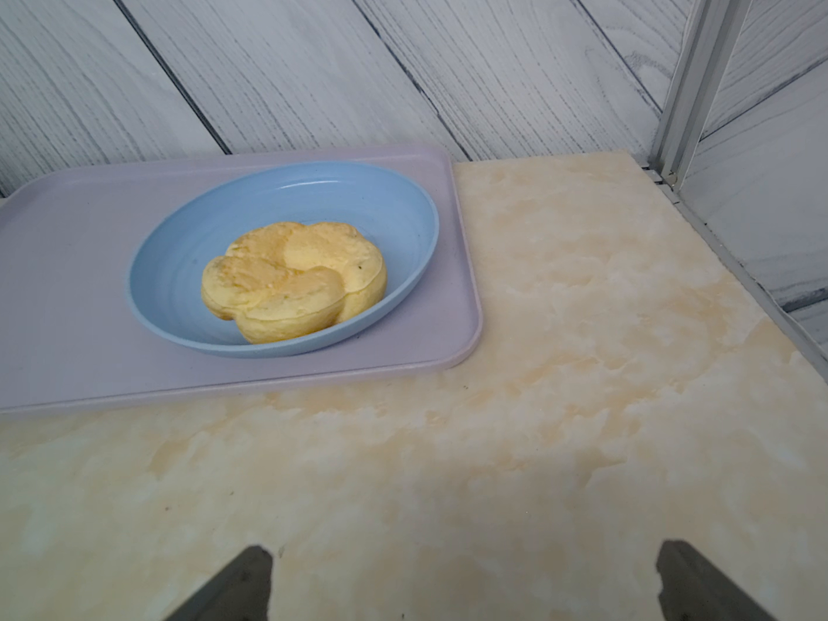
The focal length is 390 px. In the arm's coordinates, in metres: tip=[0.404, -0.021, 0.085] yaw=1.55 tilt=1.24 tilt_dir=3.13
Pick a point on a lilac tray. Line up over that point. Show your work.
Lilac tray: pixel (28, 316)
Going straight down, the gripper lands at: (466, 619)
Error right in the image ≈ -0.282 m
Error up in the image ≈ 0.148 m
Image right, in the arm's axes = (cos(yaw), sin(yaw)) = (cos(1.55), sin(1.55)) = (0.021, 1.000)
Image up, in the arm's axes = (-sin(yaw), cos(yaw)) = (-1.000, 0.021)
Move = error right × image right + error up × image up = -0.282 × (0.021, 1.000) + 0.148 × (-1.000, 0.021) = (-0.154, -0.279) m
New position = tip + move = (0.404, -0.021) + (-0.154, -0.279) = (0.250, -0.300) m
Length of the move = √((-0.154)² + (-0.279)²) = 0.319 m
Lined up already (within 0.02 m)? 0.319 ≥ 0.02, so no
